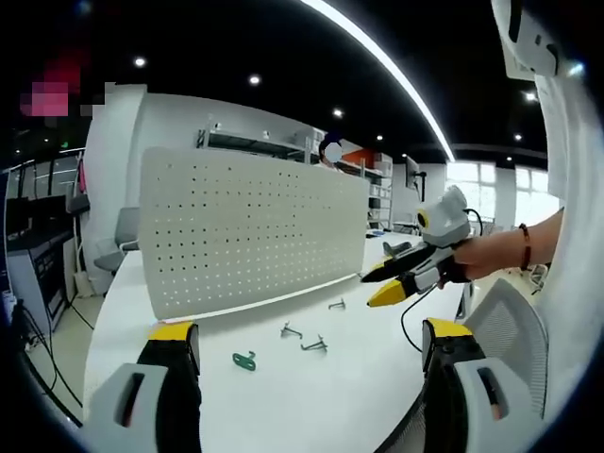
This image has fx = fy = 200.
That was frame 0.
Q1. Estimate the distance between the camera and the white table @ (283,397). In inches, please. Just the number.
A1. 8.4

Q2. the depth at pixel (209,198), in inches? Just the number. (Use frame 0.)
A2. 14.8

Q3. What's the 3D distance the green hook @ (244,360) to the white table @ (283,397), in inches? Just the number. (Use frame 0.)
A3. 3.5

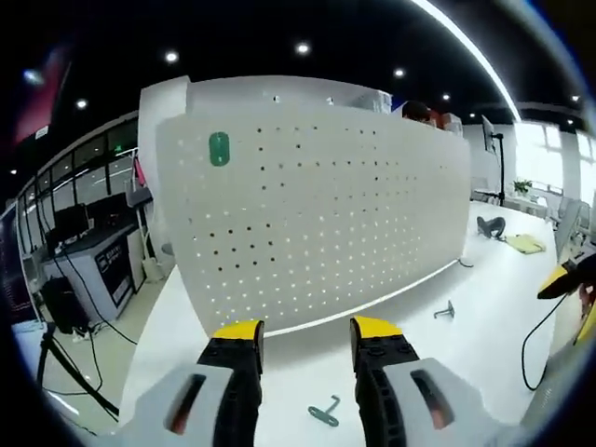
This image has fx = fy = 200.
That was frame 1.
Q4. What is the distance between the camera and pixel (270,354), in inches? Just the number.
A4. 10.9

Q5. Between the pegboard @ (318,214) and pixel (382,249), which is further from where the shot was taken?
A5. pixel (382,249)

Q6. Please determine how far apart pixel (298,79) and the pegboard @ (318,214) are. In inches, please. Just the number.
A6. 120.8

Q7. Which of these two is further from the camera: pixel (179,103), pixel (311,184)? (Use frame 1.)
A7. pixel (179,103)

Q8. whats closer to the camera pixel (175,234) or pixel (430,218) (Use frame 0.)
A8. pixel (430,218)

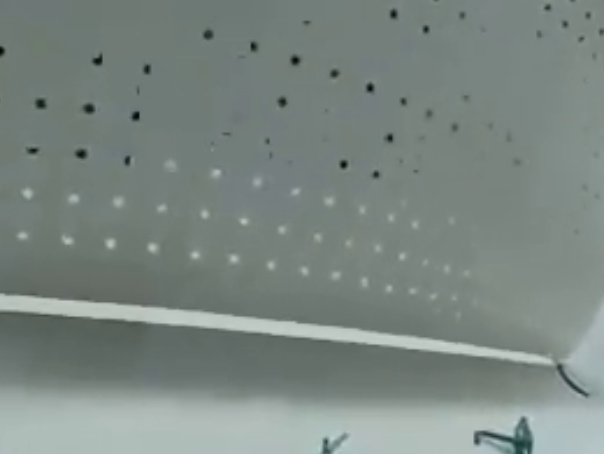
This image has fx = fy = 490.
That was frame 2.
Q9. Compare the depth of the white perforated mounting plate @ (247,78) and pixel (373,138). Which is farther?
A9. pixel (373,138)

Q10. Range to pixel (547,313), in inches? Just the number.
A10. 19.2

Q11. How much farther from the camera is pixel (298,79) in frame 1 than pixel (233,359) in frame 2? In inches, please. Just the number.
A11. 82.1

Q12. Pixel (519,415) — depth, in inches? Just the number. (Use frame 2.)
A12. 14.9

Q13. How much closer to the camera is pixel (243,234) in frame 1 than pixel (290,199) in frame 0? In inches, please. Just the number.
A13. 9.8

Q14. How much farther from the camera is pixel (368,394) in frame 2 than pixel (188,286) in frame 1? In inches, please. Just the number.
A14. 2.5

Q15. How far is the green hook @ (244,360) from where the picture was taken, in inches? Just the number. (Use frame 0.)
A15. 10.4

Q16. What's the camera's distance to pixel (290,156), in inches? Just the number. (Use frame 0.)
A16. 128.8

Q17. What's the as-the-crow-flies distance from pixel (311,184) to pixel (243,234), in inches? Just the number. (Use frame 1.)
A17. 4.6

